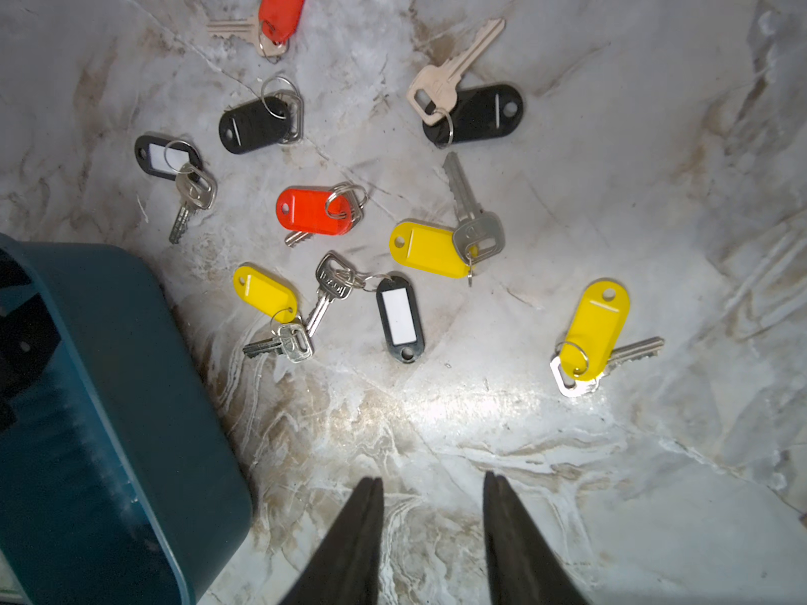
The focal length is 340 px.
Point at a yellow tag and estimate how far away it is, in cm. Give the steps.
Pixel: (422, 248)
Edge pixels: (390, 238), (458, 256)
Size in the image = √((458 − 390)² + (256 − 238)²) = 70 px
True size ≈ 3.9 cm
Distance = focal length × true size ÷ size in the image = 340 × 3.9 ÷ 70 = 18.9 cm
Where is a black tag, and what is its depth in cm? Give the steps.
Pixel: (396, 293)
Edge pixels: (391, 276), (410, 362)
Size in the image = √((410 − 391)² + (362 − 276)²) = 88 px
True size ≈ 4.8 cm
Distance = focal length × true size ÷ size in the image = 340 × 4.8 ÷ 88 = 18.5 cm
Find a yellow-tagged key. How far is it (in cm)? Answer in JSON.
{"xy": [261, 291], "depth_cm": 21.2}
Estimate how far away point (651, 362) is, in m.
0.17
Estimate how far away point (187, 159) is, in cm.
20.7
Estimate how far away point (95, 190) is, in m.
0.23
